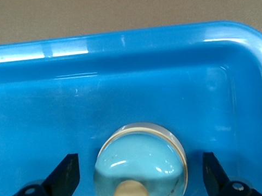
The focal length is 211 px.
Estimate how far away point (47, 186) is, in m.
0.11
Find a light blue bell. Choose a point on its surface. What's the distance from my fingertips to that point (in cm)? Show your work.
Where the fingertips would meet: at (140, 156), depth ≈ 16.4 cm
Light blue bell: at (140, 165), depth ≈ 11.9 cm
Ahead = object depth - fingertip depth = 11.9 - 16.4 = -4.5 cm
Right of the fingertips ≈ 0.3 cm
Down from the fingertips ≈ -1.1 cm
Straight-line distance = sqrt(ahead^2 + right^2 + down^2) = sqrt((-4.5)^2 + 0.3^2 + (-1.1)^2) = 4.6 cm
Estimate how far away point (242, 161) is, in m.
0.14
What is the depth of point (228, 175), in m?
0.15
